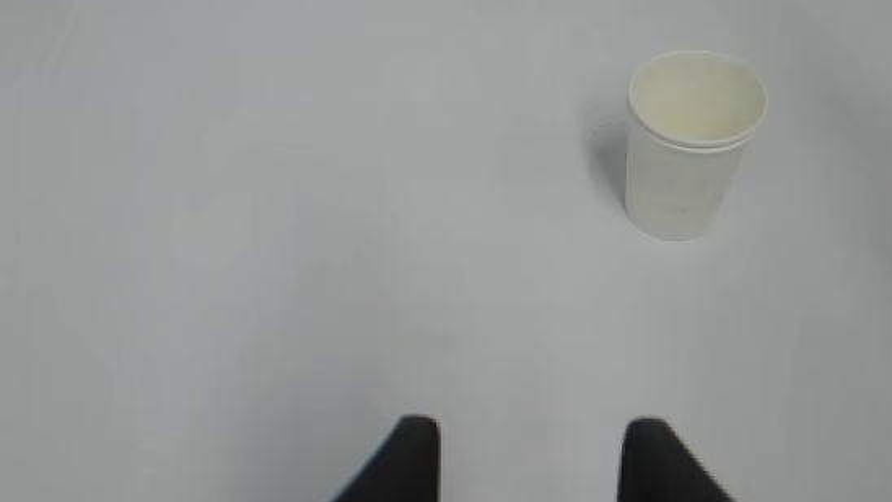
**Question:** How wide should I open the fingers to get around the cup at [695, 100]? Answer in mm. Tell me briefly.
**Answer:** Just about 58mm.

**Question:** At what distance from the camera does the cup at [695, 100] appear? Answer in mm. Tell me briefly.
**Answer:** 443mm or so.

**Question:** real length of the cup at [695, 100]? Answer in mm. Tell me briefly.
**Answer:** 100mm or so.

